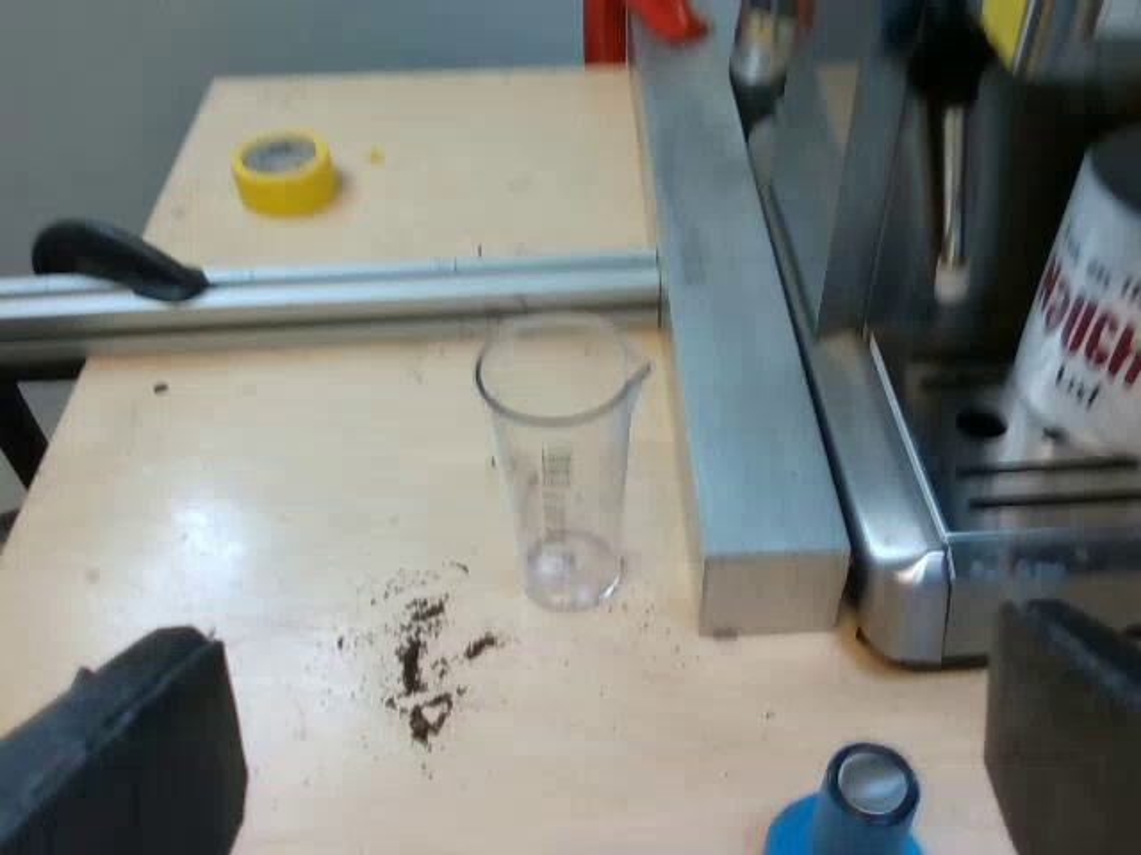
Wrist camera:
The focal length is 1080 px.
**Quick one: is the yellow tape roll at (284, 171) under 0.099 m wide?**
yes

**Which is at less depth: the thin rail at (393, 291) or the espresso machine at (901, 535)?**
The espresso machine.

**What's the z-distance of the white mug at (1091, 303) from the camera?**
Maybe 0.362 m.

